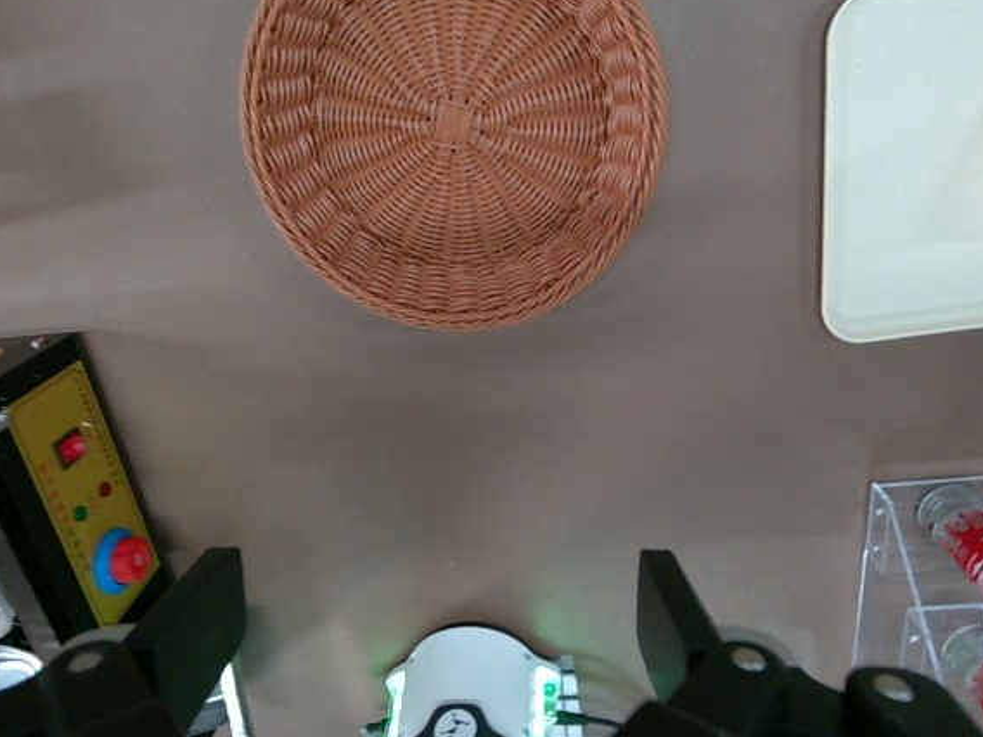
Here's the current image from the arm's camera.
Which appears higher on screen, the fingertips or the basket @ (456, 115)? The basket @ (456, 115).
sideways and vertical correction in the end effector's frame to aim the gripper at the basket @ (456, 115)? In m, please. Left: 0.015 m and up: 0.164 m.
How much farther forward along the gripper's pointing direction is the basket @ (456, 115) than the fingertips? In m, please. 0.362 m.
